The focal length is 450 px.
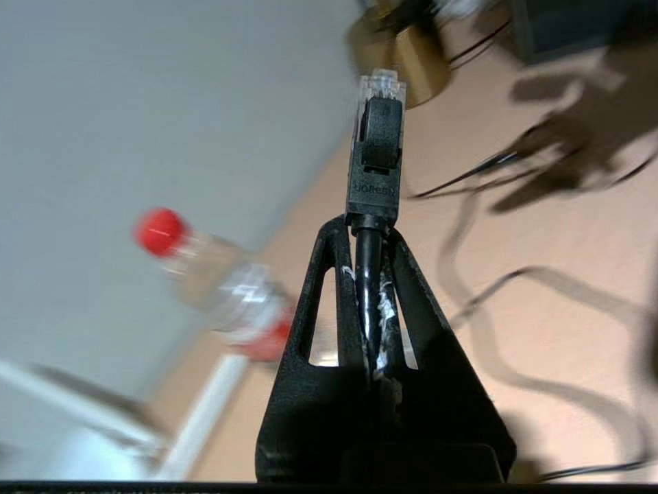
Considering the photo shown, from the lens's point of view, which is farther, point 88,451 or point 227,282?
point 88,451

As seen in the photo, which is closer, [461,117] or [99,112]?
[99,112]

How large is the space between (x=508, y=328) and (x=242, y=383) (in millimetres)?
281

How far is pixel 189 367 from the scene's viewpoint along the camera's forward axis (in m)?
0.536

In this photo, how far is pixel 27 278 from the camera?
0.398 meters

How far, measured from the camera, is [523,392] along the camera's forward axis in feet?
1.114

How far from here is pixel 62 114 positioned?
39.0 cm

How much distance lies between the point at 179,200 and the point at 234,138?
0.099m

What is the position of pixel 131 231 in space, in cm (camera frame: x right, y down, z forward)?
(-20.8, -1.6, 45.9)

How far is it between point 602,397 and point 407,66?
44.1 cm

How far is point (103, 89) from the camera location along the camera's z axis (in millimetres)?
411

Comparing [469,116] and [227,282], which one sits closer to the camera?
[227,282]

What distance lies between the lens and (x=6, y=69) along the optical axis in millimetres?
355

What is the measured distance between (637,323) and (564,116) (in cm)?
26.3

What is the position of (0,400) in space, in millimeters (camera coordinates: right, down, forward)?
(-310, 145, 404)

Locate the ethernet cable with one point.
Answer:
[369, 289]

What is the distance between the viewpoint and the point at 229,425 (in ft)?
1.506

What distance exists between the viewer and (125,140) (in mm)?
434
